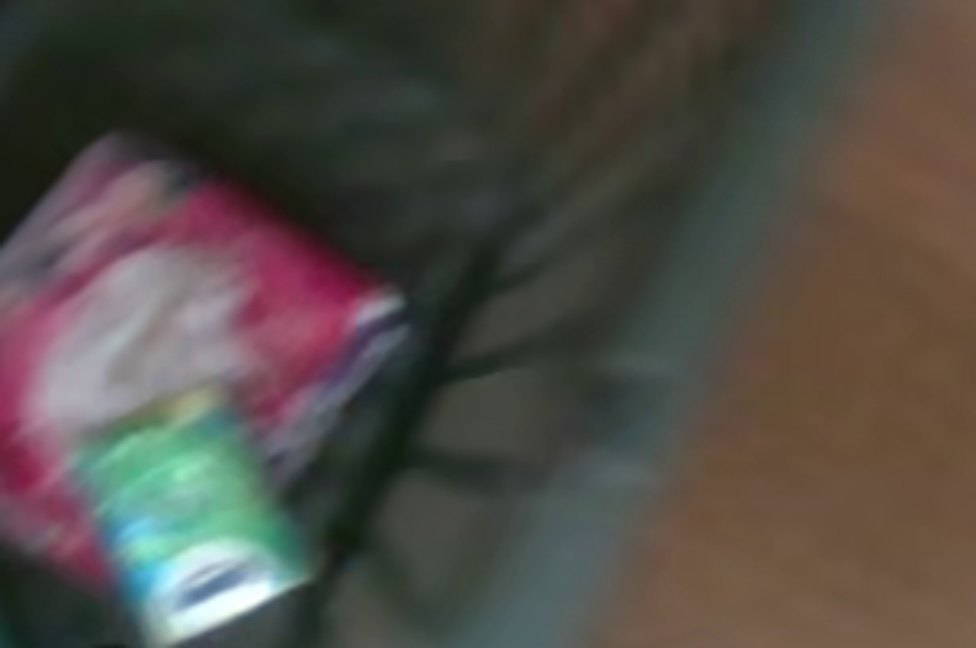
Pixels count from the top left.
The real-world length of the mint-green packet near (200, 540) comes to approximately 7cm.
